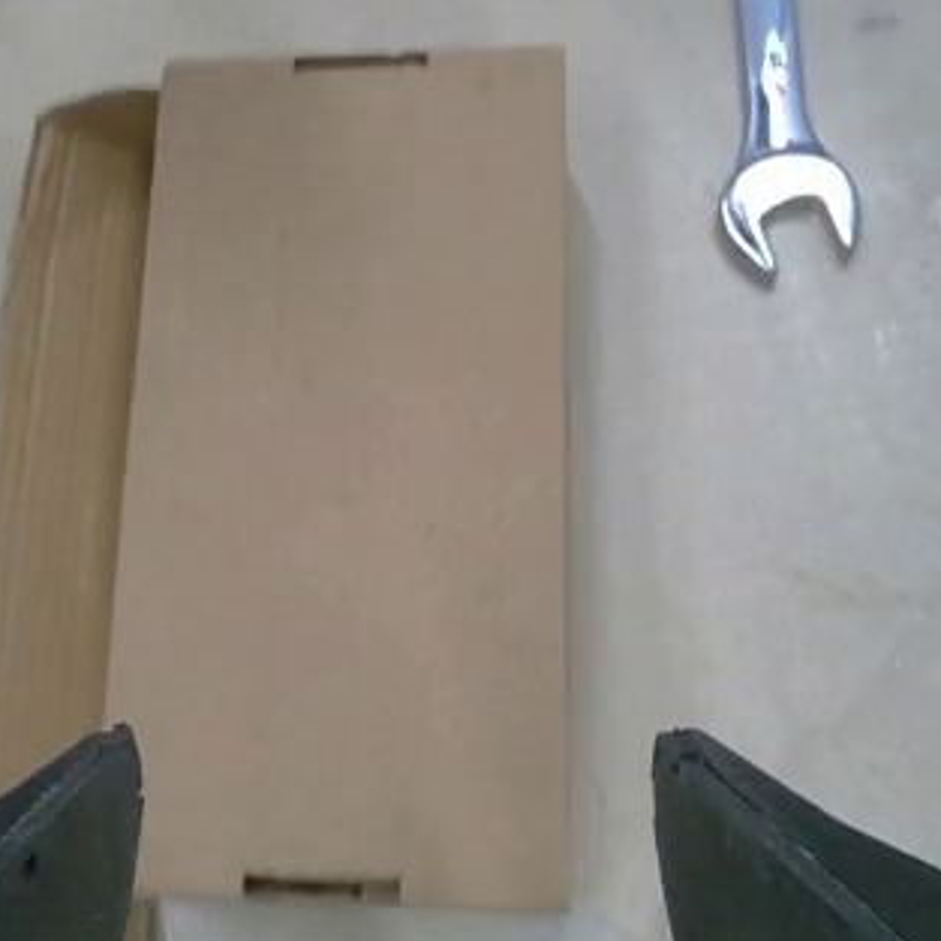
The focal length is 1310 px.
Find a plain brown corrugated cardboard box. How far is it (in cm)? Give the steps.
Position in the image: (281, 407)
Opposite edges: (254, 61), (254, 894)
Size in pixels = 894 - 61 = 833 px
Physical size ≈ 17.7 cm
Depth = focal length * physical size / size in pixels = 1310 * 17.7 / 833 = 27.8 cm
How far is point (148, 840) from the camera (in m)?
0.249
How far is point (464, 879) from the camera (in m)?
0.240
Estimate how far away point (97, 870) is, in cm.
12.6
